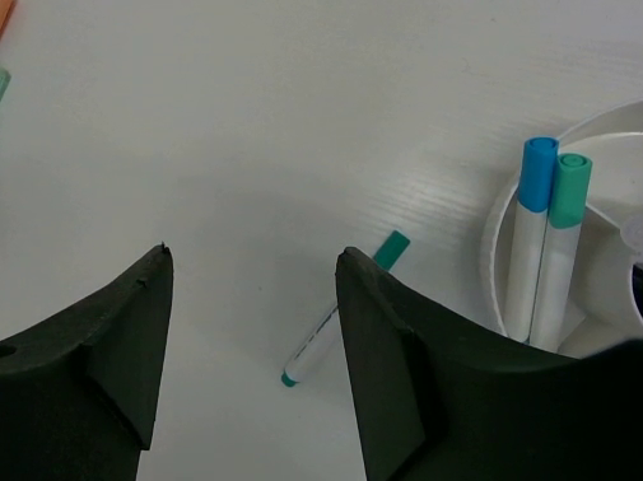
The lateral shift required before the jaws line up with the teal cap @ column 573, row 168 is 122 mm right.
In the gripper's forward direction, the gap from the tips to the blue cap @ column 539, row 149 measures 57 mm.
The side of the gripper that the blue cap @ column 539, row 149 is on is the right.
